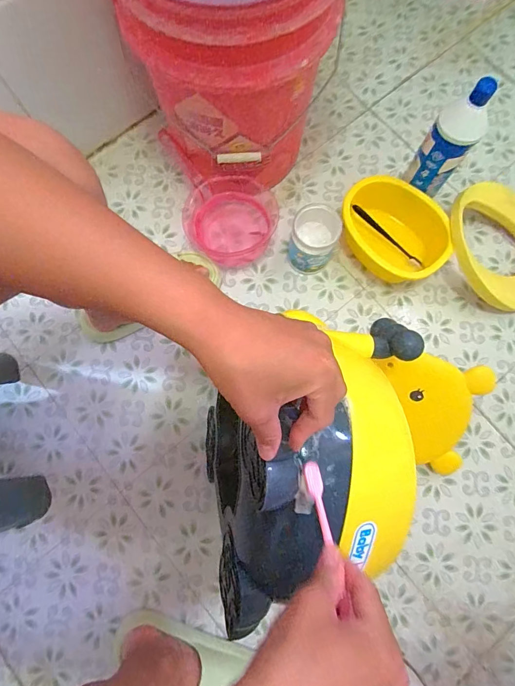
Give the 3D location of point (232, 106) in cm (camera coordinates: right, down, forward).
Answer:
(-3.5, -34.1, 52.5)

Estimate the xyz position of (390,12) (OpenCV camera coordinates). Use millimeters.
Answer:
(317, -791, 870)

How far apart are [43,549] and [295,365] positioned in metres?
0.678

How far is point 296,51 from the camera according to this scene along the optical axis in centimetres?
46.2

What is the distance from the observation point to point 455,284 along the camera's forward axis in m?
0.740

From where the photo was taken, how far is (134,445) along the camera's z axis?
2.203ft

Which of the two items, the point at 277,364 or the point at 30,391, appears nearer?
the point at 277,364

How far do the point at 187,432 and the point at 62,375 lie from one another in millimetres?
271

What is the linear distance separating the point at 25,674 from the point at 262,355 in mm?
781

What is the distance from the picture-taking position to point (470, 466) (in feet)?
2.223

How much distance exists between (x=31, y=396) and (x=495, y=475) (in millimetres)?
887

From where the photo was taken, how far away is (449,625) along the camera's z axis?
0.633 metres

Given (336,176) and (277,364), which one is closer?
(277,364)

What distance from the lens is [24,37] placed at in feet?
1.876

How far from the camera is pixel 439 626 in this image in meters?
0.631

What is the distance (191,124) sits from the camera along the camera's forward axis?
584 mm

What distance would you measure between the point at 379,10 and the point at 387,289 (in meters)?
0.697

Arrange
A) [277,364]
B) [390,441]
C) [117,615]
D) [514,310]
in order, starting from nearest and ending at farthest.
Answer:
[277,364] < [390,441] < [117,615] < [514,310]

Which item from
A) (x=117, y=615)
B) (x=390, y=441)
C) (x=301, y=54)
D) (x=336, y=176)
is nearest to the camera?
(x=390, y=441)

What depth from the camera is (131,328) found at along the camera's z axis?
0.712 metres

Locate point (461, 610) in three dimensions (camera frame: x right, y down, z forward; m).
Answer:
(0.356, 0.466, 0.634)

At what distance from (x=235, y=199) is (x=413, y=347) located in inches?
18.49

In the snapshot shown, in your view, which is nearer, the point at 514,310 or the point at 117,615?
the point at 117,615
